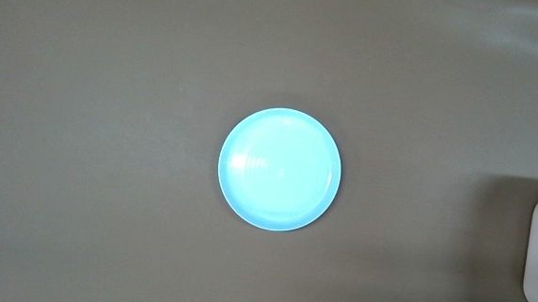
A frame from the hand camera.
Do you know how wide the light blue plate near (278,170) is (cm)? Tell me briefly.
In reality, the light blue plate near (278,170) is 18.5 cm wide.
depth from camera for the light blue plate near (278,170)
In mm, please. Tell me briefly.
The estimated depth of the light blue plate near (278,170) from the camera is 564 mm.
